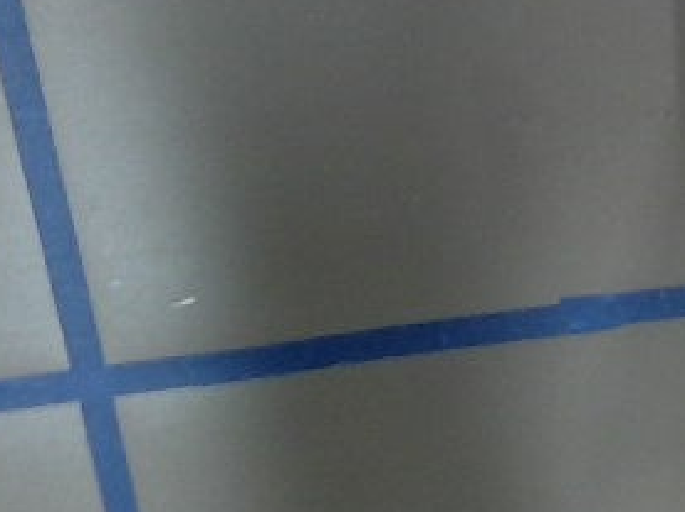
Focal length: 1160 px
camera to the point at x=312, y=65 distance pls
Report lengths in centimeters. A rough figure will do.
Around 32cm.
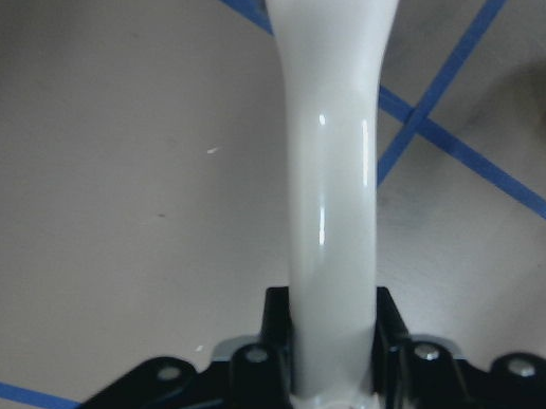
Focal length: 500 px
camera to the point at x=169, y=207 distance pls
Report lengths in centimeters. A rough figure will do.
Around 25cm.
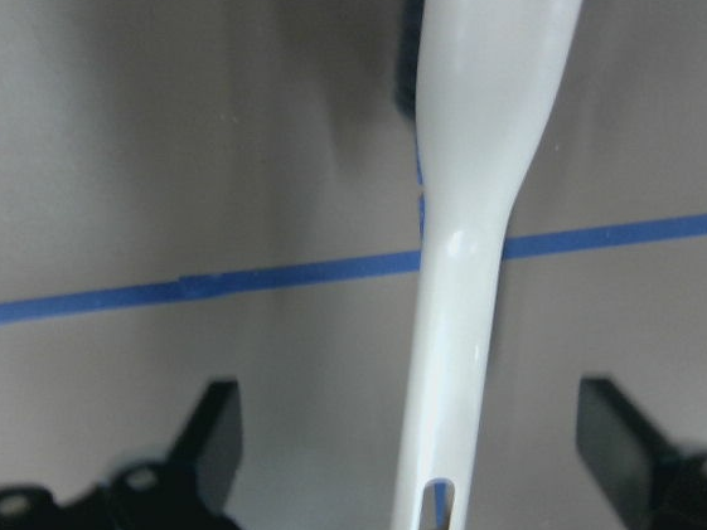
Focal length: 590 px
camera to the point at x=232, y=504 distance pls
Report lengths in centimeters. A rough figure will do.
Around 31cm.
